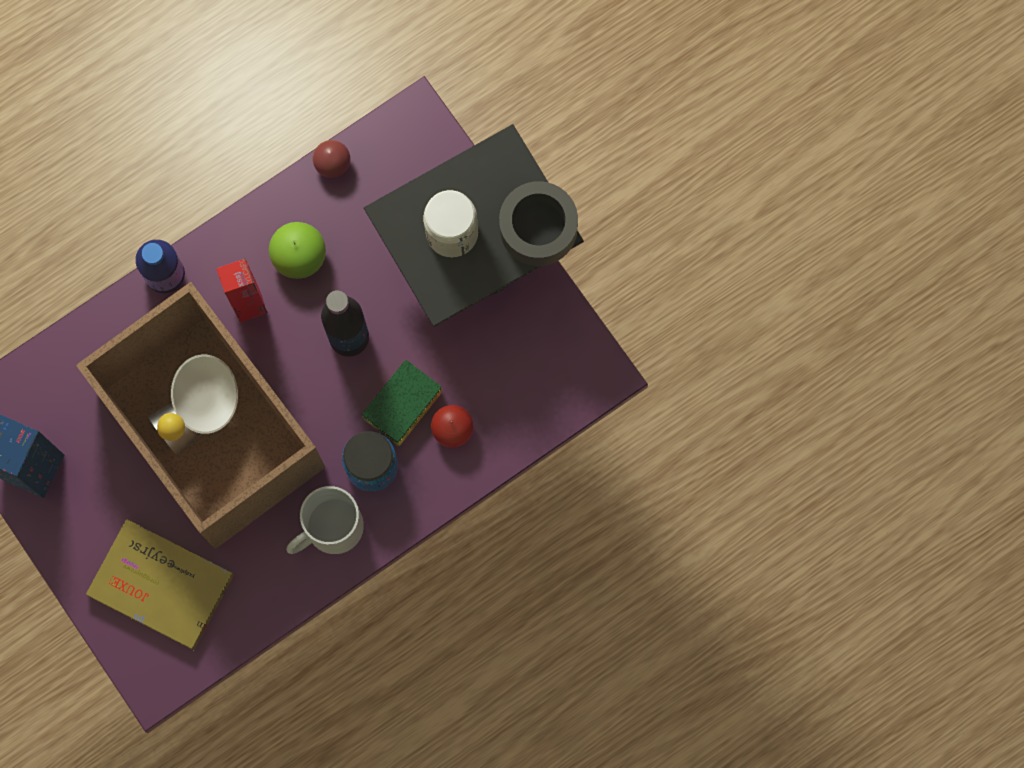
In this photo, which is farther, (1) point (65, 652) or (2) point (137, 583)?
(1) point (65, 652)

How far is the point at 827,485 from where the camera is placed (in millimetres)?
4362

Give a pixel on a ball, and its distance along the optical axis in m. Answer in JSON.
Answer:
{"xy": [331, 158], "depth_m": 3.682}

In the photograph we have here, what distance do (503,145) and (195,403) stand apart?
579 mm

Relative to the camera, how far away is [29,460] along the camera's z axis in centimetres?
347.6

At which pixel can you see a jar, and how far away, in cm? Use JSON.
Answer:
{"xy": [370, 461], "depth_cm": 355.2}

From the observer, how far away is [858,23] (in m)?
4.530

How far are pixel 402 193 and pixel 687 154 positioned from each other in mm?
1045

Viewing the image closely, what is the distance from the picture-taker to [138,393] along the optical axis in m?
3.668

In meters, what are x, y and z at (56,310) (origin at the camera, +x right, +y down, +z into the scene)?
(-0.813, -0.131, 4.436)

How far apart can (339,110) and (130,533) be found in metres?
1.174

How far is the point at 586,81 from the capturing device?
14.804ft

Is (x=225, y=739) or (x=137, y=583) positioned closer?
(x=137, y=583)

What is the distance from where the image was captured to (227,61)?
4.526 metres

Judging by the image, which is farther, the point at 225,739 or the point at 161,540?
the point at 225,739

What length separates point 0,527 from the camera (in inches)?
171.63

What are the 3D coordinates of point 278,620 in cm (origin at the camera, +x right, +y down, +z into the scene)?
(-33.9, 34.3, 360.3)

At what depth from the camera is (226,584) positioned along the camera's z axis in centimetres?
359.3

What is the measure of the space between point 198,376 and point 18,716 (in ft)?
3.294
